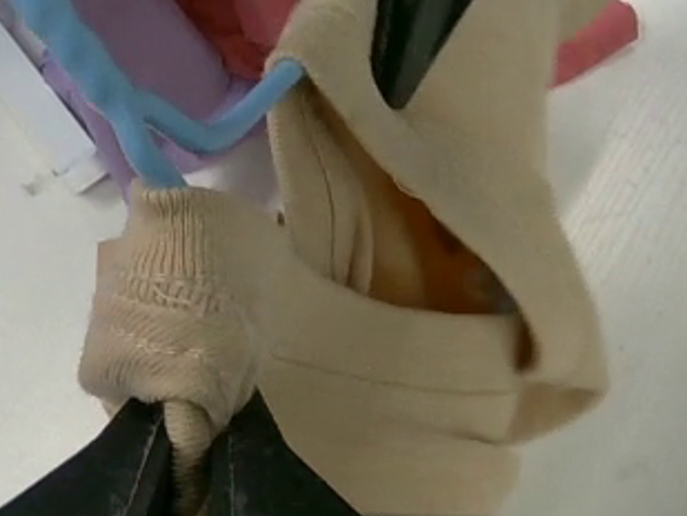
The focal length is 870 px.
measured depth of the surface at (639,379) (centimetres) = 43.3
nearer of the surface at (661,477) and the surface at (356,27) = surface at (356,27)
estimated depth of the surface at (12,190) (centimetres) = 54.2
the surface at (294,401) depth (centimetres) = 15.8
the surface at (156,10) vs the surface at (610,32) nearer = surface at (156,10)
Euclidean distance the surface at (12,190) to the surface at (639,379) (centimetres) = 38.4
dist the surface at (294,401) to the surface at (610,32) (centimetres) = 39.3
